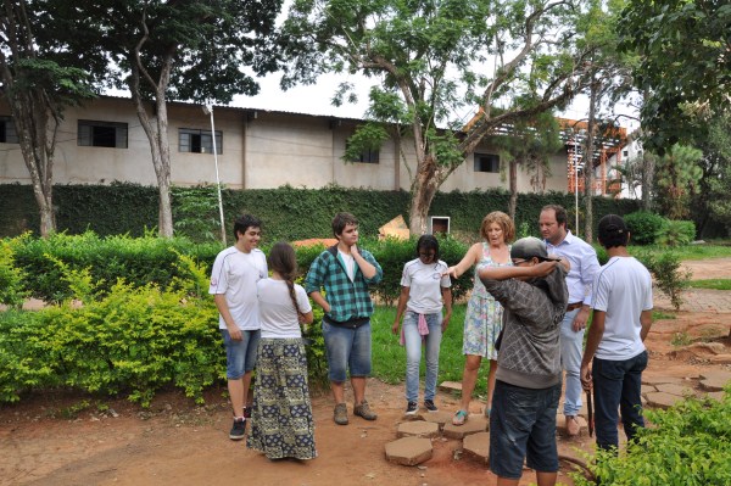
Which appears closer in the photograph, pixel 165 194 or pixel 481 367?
pixel 481 367

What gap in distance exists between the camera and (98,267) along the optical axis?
979cm

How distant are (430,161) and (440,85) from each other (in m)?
2.59

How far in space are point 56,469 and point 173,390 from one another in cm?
148

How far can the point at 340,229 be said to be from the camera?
475cm

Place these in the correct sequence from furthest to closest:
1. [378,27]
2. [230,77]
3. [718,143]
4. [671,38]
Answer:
[718,143], [230,77], [378,27], [671,38]

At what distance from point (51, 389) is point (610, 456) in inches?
200

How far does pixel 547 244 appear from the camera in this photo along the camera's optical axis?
180 inches

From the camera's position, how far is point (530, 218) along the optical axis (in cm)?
2845

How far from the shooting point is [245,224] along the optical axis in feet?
15.1

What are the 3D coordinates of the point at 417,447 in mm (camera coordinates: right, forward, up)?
(379, 4121, -1498)

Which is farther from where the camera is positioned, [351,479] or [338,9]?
[338,9]

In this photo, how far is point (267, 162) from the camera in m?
22.9

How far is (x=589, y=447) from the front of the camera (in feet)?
14.0

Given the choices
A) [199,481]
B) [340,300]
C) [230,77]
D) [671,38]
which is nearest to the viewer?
[199,481]

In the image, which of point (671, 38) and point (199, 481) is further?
point (671, 38)

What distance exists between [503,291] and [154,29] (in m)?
17.7

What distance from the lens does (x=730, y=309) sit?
1152 cm

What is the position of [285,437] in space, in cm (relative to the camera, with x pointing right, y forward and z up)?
(-57, 405, -140)

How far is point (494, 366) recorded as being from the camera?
4676 millimetres

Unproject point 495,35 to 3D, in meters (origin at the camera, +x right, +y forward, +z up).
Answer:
(4.33, 18.78, 6.91)

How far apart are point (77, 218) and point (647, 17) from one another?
59.6ft

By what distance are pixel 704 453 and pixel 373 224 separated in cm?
2217
